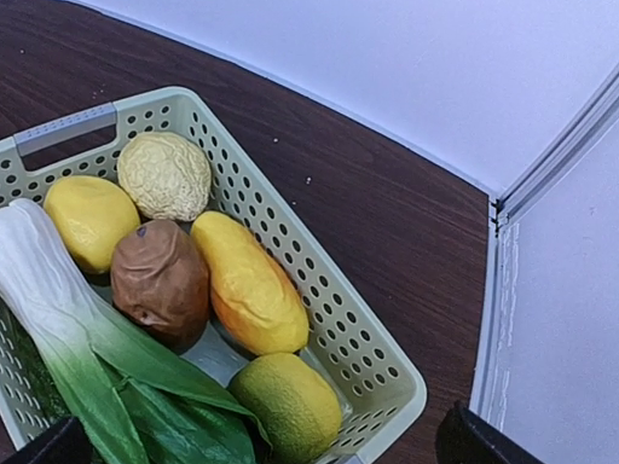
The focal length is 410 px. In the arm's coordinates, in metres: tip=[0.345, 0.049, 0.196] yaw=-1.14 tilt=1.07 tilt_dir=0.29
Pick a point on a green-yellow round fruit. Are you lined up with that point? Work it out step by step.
Green-yellow round fruit: at (295, 404)
Going straight down, the gripper lands at: (213, 462)
Offset right in the image ≈ 0.044 m
Offset up in the image ≈ 0.033 m
Image right, in the arm's axes = (cos(yaw), sin(yaw)) = (cos(-1.14), sin(-1.14)) = (0.418, -0.909)
Image up, in the arm's axes = (-sin(yaw), cos(yaw)) = (0.909, 0.418)
Move = offset right × image right + offset up × image up = 0.044 × (0.418, -0.909) + 0.033 × (0.909, 0.418) = (0.048, -0.026) m
Goal = tip + move = (0.345, 0.049) + (0.048, -0.026) = (0.393, 0.023) m
Length of the move = √(0.048² + (-0.026)²) = 0.055 m
Lined up (within 0.02 m)? 0.055 ≥ 0.02, so no
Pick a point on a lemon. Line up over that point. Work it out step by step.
Lemon: at (93, 214)
Going straight down, the gripper lands at: (213, 462)
Offset right in the image ≈ -0.088 m
Offset up in the image ≈ 0.151 m
Image right, in the arm's axes = (cos(yaw), sin(yaw)) = (cos(-1.14), sin(-1.14)) = (0.418, -0.909)
Image up, in the arm's axes = (-sin(yaw), cos(yaw)) = (0.909, 0.418)
Move = offset right × image right + offset up × image up = -0.088 × (0.418, -0.909) + 0.151 × (0.909, 0.418) = (0.100, 0.143) m
Goal = tip + move = (0.345, 0.049) + (0.100, 0.143) = (0.445, 0.192) m
Length of the move = √(0.100² + 0.143²) = 0.174 m
Lined up to begin with (within 0.02 m)? 0.174 ≥ 0.02, so no
